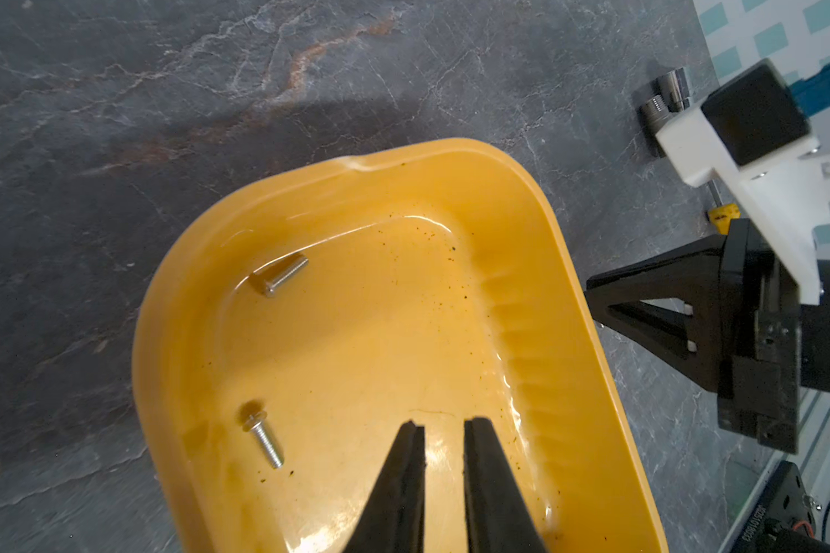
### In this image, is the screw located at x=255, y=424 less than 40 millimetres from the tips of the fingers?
No

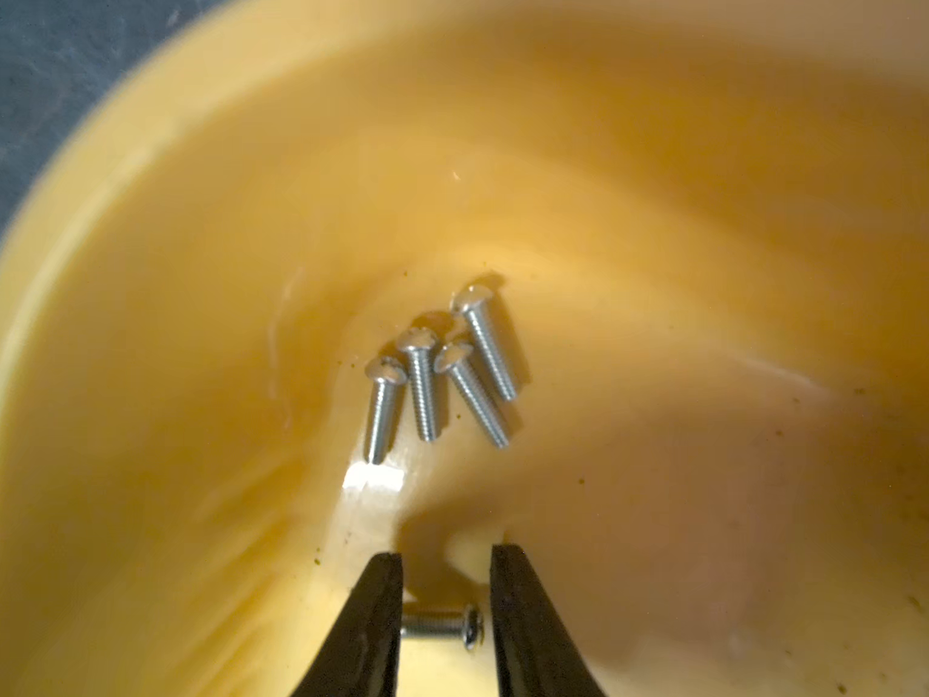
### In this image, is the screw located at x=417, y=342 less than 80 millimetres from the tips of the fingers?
Yes

